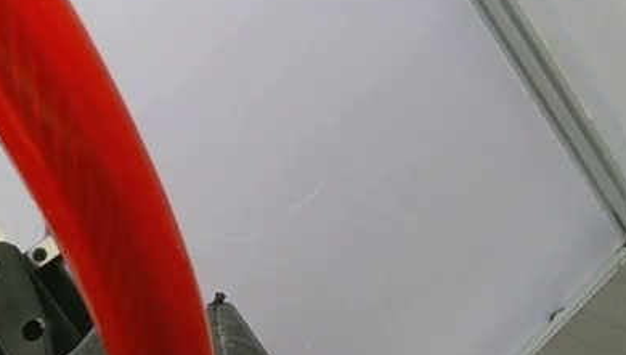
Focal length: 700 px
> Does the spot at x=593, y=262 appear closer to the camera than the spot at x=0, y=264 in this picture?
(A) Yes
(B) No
B
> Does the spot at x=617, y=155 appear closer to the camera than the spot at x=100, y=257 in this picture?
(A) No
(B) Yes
A
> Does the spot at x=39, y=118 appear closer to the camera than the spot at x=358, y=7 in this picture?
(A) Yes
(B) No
A
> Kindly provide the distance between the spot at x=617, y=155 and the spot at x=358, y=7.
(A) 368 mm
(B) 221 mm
A
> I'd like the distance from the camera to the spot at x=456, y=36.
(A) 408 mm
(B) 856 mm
B
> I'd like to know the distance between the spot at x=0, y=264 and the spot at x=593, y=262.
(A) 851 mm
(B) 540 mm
A
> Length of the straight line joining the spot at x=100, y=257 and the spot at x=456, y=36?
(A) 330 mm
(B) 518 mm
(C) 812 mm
C
